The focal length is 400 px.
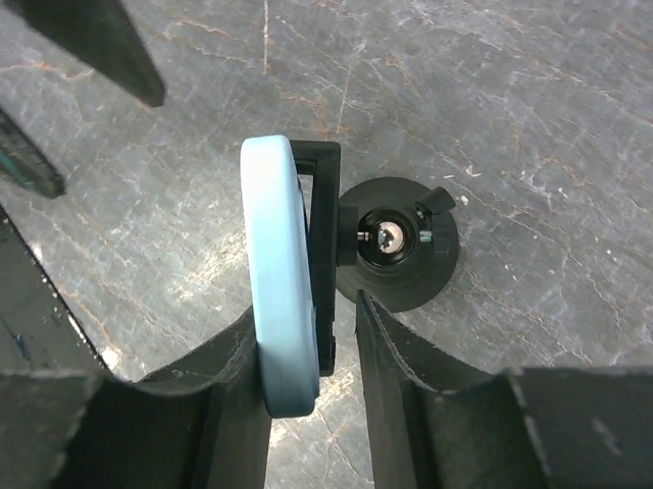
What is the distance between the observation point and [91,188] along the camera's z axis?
387 millimetres

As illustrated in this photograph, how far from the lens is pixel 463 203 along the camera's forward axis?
0.330 meters

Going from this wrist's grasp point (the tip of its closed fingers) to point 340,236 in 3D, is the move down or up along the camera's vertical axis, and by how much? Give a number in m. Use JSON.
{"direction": "up", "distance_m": 0.024}

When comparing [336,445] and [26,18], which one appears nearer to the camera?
[26,18]

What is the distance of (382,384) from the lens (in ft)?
0.286

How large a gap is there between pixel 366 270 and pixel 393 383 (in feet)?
0.833

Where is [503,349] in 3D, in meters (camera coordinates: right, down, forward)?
(0.144, 0.085, 0.320)

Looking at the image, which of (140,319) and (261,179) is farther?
(140,319)

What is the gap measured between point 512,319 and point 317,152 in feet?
0.810

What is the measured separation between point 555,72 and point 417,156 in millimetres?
128

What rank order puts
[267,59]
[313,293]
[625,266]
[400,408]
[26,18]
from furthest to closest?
[267,59], [625,266], [26,18], [313,293], [400,408]

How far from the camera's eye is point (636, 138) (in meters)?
0.310

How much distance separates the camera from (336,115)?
1.149ft

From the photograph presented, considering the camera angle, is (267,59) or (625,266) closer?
(625,266)

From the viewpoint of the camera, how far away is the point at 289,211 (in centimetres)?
9.4

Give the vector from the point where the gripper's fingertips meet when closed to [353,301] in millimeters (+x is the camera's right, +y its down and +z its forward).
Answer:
(26, 27, 190)

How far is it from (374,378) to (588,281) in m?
0.290

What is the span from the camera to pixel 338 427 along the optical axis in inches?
13.36

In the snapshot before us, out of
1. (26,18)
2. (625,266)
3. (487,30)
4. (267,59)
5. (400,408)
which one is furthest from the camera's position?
(267,59)

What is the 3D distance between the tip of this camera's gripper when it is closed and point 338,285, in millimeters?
192

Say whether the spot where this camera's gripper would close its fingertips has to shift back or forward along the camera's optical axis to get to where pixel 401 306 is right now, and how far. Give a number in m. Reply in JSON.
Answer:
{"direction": "forward", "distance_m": 0.180}

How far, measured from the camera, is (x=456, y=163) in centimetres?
33.2

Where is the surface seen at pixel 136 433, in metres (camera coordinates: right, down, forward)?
(-0.020, 0.020, 0.043)

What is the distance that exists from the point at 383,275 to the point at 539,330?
13.2cm

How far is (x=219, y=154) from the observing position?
14.43 inches

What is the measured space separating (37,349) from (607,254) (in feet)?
1.703

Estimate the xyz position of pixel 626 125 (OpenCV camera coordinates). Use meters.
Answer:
(0.239, -0.095, 0.312)
